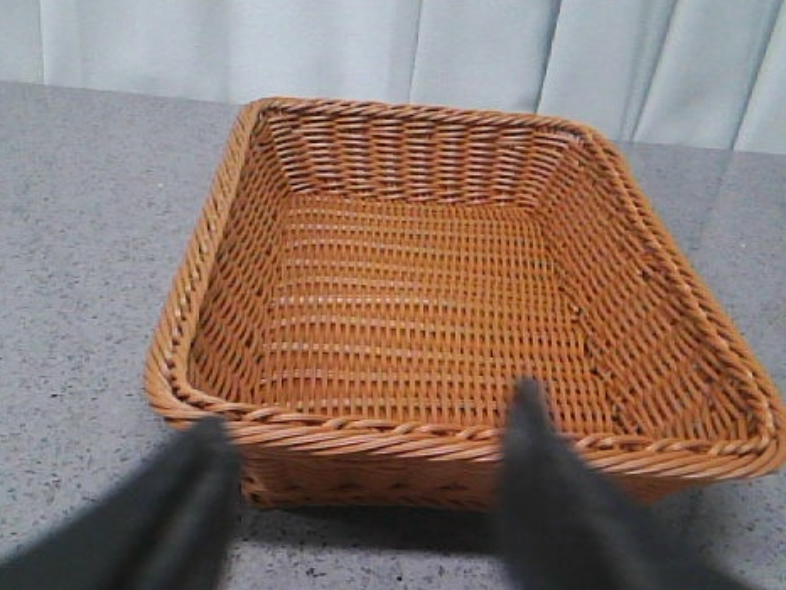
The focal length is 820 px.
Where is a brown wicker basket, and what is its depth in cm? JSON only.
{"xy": [395, 260], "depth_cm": 50.2}
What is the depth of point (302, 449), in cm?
27.6
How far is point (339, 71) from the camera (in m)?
0.732
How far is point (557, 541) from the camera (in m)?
0.095
